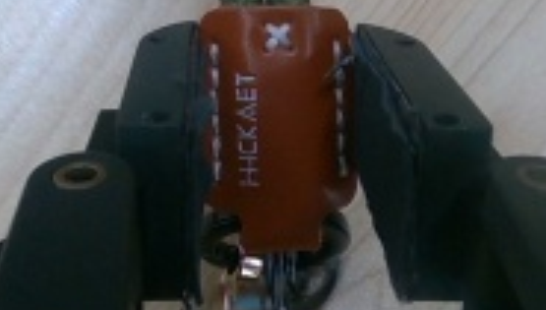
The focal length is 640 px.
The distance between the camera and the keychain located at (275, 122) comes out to 3.9 inches.
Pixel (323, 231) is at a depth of 4.2 inches.
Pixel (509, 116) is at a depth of 5.8 inches.
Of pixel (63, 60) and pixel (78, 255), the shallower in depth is pixel (78, 255).
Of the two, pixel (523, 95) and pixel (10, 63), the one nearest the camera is pixel (10, 63).
